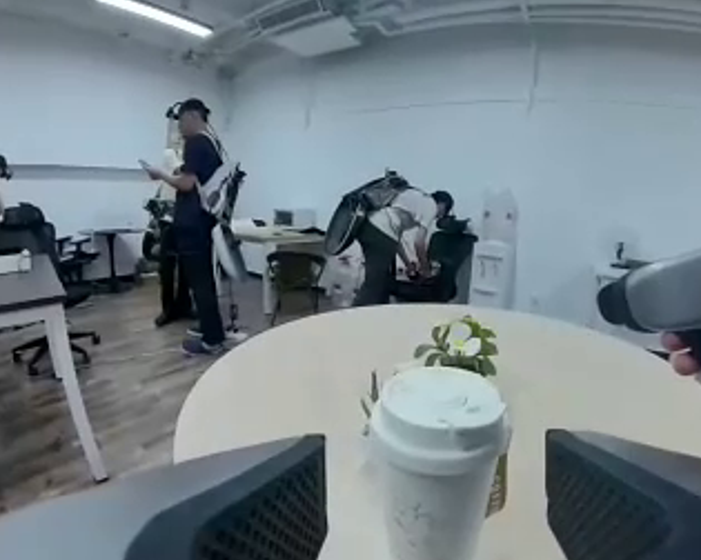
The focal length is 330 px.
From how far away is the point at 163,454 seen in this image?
1.399 m

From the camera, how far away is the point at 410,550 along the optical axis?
0.632ft

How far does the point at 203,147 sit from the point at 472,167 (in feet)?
7.234

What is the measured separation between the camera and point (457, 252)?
2739 mm

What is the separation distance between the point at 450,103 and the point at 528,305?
6.828 feet

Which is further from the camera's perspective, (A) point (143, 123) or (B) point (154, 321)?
(A) point (143, 123)

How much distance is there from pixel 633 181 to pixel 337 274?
2880mm

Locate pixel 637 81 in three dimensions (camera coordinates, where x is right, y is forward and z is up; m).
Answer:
(2.238, 1.829, 1.690)

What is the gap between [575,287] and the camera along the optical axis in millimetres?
2384

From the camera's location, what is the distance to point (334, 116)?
12.310 feet

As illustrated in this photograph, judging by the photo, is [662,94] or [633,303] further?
[662,94]

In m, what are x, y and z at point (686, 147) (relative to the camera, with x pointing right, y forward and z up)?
(2.542, 1.662, 1.077)

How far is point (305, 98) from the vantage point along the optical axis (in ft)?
13.103

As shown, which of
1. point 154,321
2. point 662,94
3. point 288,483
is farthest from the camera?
point 154,321

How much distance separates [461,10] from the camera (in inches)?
91.31

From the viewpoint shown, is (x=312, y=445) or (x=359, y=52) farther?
(x=359, y=52)

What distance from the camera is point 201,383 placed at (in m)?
0.580

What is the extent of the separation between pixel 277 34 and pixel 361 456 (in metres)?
4.146

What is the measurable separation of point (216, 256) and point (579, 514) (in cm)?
270.7

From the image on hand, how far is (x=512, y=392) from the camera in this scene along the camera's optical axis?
0.517 m

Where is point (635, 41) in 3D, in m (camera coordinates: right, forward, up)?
(2.246, 1.771, 2.082)

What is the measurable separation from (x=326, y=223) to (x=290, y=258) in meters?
1.005

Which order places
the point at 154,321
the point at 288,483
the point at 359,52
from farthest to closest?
the point at 359,52
the point at 154,321
the point at 288,483
